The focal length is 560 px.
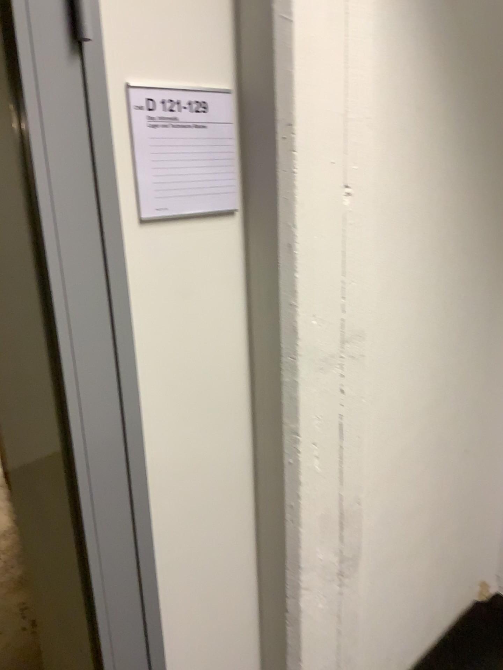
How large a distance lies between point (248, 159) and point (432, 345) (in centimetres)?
78

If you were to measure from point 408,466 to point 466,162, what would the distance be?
0.84 m

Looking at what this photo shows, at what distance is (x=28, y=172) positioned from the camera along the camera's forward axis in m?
0.87

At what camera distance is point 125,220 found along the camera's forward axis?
3.08 feet

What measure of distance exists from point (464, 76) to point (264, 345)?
2.81 feet

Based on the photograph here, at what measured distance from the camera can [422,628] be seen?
1831mm

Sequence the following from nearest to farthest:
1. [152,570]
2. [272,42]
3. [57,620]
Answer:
[272,42], [152,570], [57,620]

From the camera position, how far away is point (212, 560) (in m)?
1.24

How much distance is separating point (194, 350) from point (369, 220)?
48 cm

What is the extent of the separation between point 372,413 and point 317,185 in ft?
1.97

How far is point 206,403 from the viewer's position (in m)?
1.14

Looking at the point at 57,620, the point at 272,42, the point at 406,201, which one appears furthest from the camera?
the point at 57,620

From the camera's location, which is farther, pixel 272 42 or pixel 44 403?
pixel 44 403

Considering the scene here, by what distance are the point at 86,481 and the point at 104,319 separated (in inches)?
11.5

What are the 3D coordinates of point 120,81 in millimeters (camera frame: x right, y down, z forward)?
(-207, -394, 890)

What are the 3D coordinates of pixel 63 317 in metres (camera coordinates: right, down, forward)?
(-0.30, -0.02, 0.89)

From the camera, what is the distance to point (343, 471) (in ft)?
4.31

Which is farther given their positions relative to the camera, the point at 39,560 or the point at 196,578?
the point at 39,560

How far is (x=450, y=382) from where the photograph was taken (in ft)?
5.37

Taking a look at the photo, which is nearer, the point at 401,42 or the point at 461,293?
the point at 401,42

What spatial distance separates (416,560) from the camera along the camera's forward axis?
1710mm

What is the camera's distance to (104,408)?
98 centimetres

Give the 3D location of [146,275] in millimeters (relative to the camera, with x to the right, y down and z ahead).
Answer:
(-184, -94, 991)
